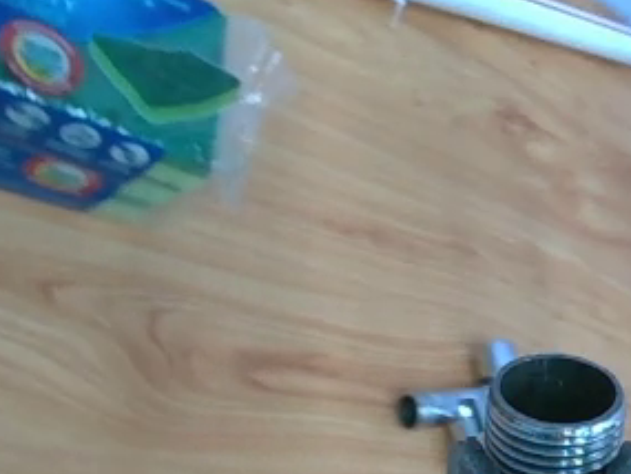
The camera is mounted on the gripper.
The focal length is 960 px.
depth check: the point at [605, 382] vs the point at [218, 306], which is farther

the point at [218, 306]

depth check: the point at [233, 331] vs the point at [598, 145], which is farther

the point at [598, 145]

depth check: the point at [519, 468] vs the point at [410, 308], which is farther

the point at [410, 308]

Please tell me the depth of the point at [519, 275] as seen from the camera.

about 54.6 centimeters

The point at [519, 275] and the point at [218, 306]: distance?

about 20.1 centimeters

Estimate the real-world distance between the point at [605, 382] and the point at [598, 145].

about 55.1 centimeters

